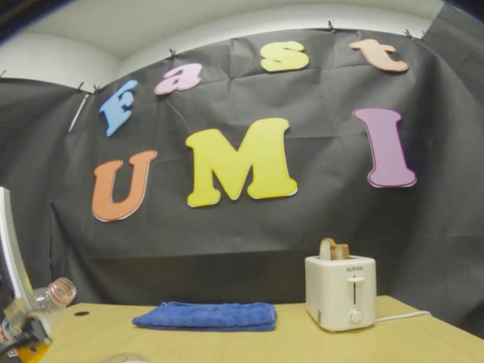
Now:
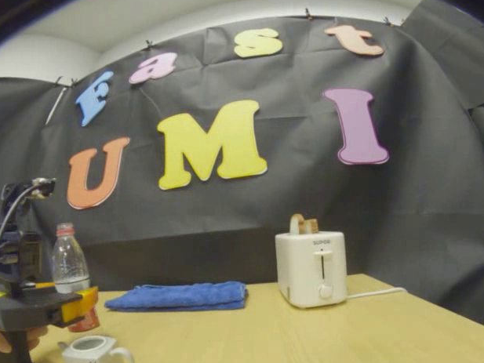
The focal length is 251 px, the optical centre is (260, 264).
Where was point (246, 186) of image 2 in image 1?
[276, 207]
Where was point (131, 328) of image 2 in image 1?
[162, 347]
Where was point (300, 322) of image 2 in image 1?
[331, 345]
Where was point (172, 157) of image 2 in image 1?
[201, 174]
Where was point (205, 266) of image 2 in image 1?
[233, 285]
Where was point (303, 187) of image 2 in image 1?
[333, 210]
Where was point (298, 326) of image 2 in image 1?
[329, 349]
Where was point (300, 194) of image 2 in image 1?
[329, 217]
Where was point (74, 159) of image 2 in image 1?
[100, 170]
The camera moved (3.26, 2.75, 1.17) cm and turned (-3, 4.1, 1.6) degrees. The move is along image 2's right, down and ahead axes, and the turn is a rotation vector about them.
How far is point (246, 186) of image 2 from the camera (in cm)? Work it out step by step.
Same point in image 1: (276, 207)
Lens distortion: too large to triangulate
Depth by eye ~ 71.3 cm
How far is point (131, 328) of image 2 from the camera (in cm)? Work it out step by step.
Same point in image 1: (162, 347)
Lens distortion: too large to triangulate
Depth by eye ~ 43.6 cm
